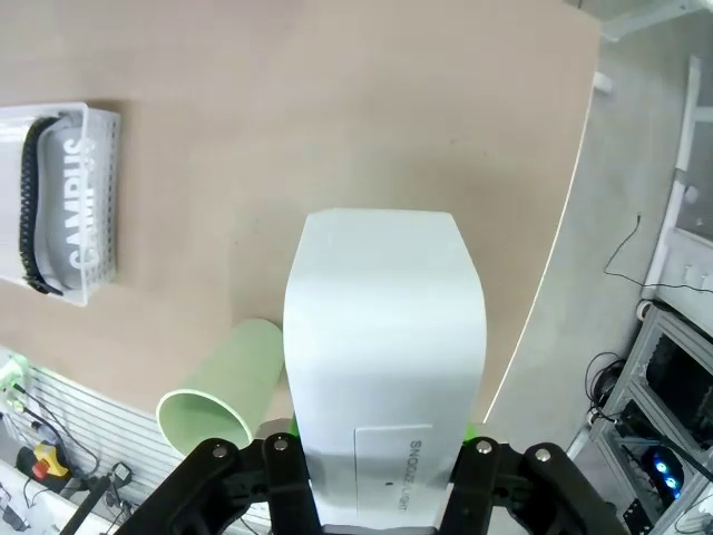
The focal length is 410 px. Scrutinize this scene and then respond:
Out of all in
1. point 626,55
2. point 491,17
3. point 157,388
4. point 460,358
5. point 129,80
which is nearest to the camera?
point 460,358

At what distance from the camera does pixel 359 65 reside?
335 mm

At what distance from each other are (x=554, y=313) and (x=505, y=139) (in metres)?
1.03

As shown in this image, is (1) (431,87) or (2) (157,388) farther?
(2) (157,388)

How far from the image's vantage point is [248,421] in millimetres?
300

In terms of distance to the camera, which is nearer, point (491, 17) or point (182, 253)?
point (491, 17)

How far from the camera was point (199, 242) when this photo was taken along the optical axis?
424 mm

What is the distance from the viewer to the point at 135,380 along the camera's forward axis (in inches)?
20.70

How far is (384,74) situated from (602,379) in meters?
1.36

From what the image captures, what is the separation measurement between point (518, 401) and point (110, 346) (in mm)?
1287

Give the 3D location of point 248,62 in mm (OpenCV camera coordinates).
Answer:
(-98, -212, 350)

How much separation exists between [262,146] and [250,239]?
0.10m

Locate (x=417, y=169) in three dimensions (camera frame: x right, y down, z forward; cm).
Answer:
(6.2, -10.1, 36.0)

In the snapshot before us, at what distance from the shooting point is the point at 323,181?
37.7cm

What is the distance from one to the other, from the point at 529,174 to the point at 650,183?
40.23 inches

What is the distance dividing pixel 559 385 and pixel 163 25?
1469mm

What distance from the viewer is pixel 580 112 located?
0.31m

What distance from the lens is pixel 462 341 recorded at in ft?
0.34

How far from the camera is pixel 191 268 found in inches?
17.18

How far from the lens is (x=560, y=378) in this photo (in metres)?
1.26

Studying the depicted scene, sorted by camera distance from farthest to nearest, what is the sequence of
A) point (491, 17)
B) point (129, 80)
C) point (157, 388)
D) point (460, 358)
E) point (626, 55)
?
point (626, 55) > point (157, 388) > point (129, 80) > point (491, 17) > point (460, 358)

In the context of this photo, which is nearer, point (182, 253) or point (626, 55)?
point (182, 253)

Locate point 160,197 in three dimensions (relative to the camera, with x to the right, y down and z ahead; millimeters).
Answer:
(-210, -92, 414)
